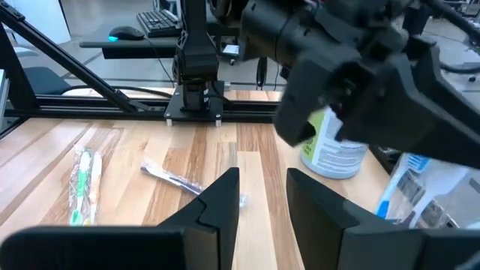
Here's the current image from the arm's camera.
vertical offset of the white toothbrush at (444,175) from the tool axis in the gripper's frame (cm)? Go 3.1 centimetres down.
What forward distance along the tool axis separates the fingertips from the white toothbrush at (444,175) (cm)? Around 5.4 centimetres forward.
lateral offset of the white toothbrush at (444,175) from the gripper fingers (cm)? My estimate is 13.4 centimetres right.
